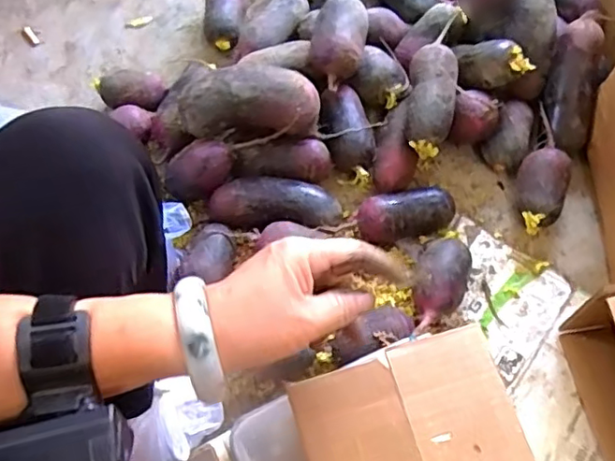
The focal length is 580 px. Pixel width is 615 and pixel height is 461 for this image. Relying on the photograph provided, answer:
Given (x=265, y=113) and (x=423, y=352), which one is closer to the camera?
(x=423, y=352)

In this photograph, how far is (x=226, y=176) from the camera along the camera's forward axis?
72.6 cm

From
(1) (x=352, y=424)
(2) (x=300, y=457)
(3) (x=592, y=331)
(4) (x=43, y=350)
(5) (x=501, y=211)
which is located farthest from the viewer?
(5) (x=501, y=211)

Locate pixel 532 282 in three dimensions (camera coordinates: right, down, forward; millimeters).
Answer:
(273, 64, 713)

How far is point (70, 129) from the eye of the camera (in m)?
0.38

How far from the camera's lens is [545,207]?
70.3 centimetres

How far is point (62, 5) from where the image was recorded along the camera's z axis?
37.47 inches

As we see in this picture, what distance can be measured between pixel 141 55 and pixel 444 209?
0.52m

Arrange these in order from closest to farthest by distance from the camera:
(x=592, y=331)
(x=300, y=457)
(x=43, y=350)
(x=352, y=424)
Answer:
(x=43, y=350), (x=352, y=424), (x=300, y=457), (x=592, y=331)

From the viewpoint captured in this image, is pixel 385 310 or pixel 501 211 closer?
pixel 385 310

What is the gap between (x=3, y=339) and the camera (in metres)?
0.29

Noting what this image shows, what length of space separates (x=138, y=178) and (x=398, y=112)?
17.41 inches

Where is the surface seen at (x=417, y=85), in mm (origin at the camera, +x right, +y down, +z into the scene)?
(133, -176, 708)

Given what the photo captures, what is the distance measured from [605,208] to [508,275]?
0.15 m

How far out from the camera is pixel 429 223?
2.335ft

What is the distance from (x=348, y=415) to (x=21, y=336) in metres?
0.21

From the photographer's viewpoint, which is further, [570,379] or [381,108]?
[381,108]

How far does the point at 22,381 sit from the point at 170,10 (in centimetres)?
74.4

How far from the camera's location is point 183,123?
0.72 meters

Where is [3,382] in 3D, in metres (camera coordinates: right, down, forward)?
(-0.154, 0.077, 0.294)

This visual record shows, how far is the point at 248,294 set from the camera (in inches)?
12.49

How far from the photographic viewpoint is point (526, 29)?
2.459 feet

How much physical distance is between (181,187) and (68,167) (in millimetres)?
341
